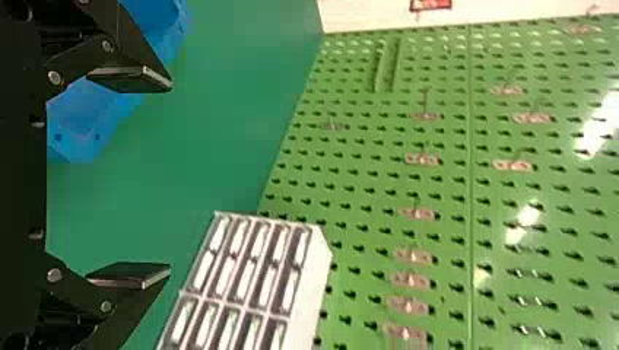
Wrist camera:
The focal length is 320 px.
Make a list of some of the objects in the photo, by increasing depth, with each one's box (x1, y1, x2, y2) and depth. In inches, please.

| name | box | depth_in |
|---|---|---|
| blue plastic bin | [47, 0, 187, 163] | 11.6 |
| green pegboard | [260, 15, 619, 350] | 28.4 |
| metal pegboard hook | [528, 95, 549, 115] | 31.1 |
| metal pegboard hook | [422, 86, 431, 114] | 34.5 |

